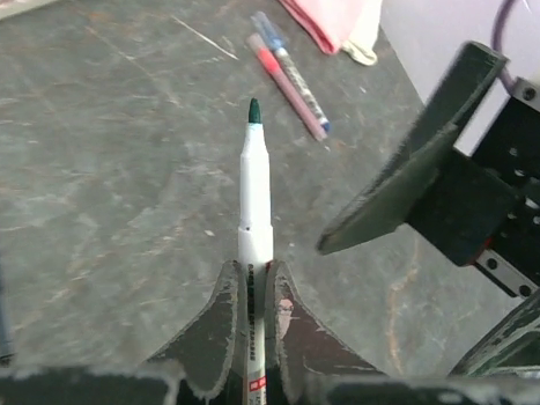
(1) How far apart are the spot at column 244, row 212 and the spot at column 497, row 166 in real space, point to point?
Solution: 16.6 cm.
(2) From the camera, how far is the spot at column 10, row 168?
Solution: 27.6 cm.
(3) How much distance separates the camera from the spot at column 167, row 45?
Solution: 40.3 cm.
